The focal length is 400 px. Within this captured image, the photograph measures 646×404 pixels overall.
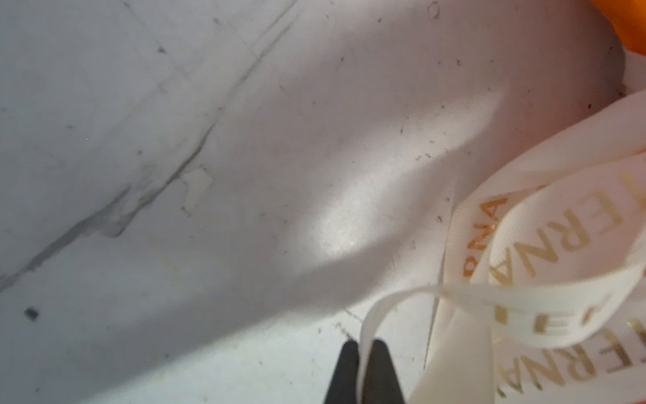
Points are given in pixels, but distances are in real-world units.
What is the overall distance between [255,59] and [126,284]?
0.058 m

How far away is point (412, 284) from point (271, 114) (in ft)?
0.221

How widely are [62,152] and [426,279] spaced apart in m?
0.102

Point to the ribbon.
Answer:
(608,344)

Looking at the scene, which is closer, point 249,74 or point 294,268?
point 249,74

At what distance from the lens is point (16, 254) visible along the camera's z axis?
0.095 meters

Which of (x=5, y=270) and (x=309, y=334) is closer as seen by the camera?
(x=5, y=270)

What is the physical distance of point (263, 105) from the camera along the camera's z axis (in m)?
0.098

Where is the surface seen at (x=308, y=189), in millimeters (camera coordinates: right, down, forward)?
(-3, -4, 108)

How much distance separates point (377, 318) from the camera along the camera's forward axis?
12.5 cm

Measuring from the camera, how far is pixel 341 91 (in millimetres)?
101

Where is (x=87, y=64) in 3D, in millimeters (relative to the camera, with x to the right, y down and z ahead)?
(-48, -27, 86)

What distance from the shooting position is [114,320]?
0.106 metres

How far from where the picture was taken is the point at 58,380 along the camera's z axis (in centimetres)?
10.6

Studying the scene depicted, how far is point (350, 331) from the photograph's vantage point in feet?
0.417

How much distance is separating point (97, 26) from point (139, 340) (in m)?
0.069

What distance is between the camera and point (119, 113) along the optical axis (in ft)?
0.297
